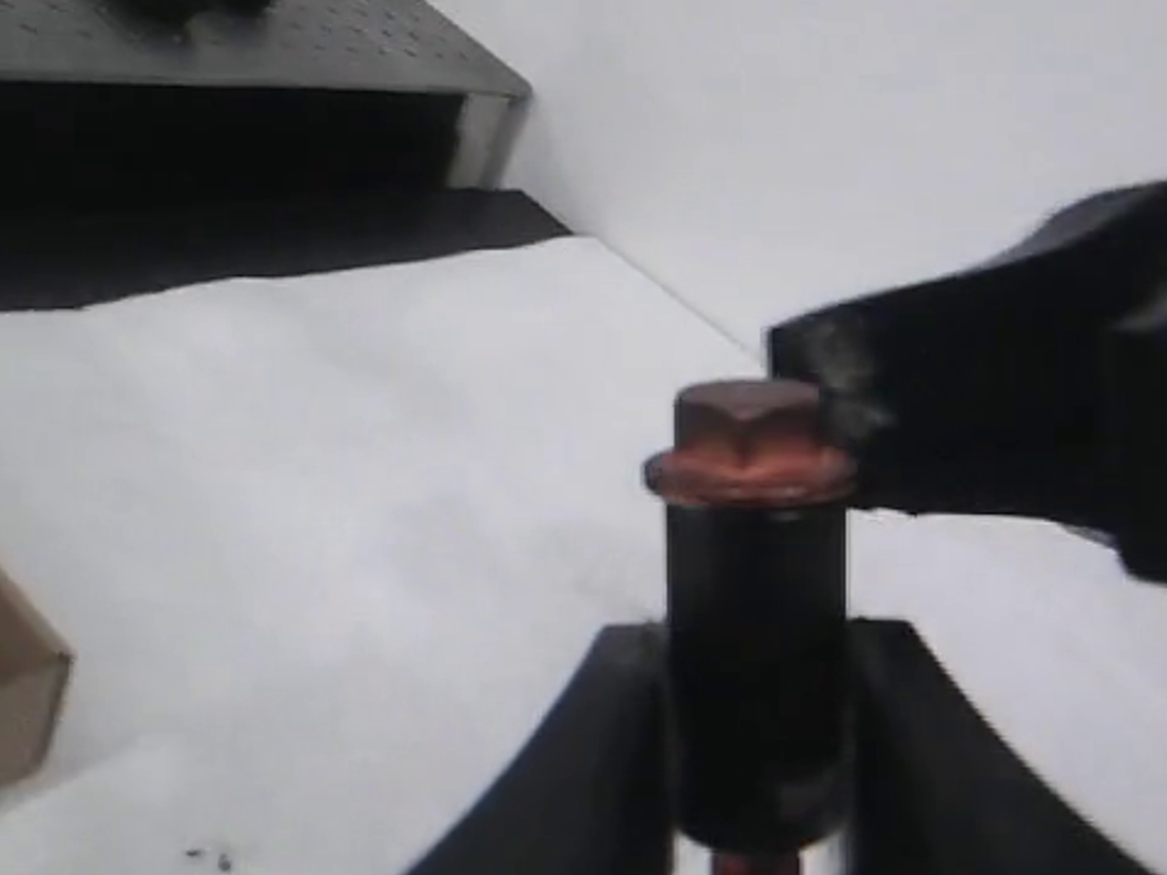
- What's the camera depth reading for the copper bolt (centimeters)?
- 10.7 centimetres
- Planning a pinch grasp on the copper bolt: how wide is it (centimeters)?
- 1.5 centimetres
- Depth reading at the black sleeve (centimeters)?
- 10.6 centimetres
